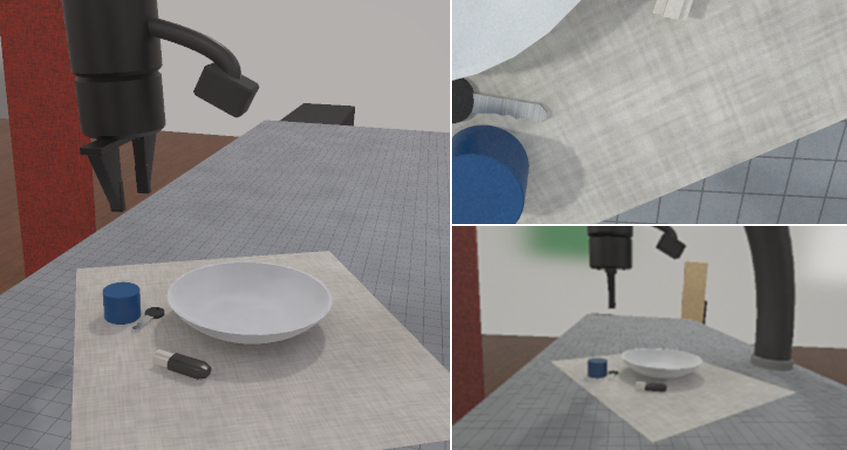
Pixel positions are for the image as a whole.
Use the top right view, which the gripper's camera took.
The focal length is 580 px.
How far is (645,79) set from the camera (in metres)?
0.218

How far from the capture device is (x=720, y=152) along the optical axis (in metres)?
0.233

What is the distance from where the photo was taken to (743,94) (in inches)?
8.88

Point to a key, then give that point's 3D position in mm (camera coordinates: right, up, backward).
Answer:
(470, 101), at (-66, 4, -209)

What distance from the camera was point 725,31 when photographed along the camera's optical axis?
216mm

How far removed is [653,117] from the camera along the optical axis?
0.736 feet

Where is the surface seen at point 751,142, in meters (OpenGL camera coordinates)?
(0.038, -0.012, -0.233)

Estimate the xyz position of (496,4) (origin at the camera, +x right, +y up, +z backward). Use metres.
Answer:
(-0.049, 0.035, -0.186)

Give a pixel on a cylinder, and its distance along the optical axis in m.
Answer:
(479,182), 0.195 m

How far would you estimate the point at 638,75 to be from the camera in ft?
0.714

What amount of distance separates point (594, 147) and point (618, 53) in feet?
0.124

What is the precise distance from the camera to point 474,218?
0.654 feet

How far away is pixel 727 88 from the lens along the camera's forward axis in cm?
22.4
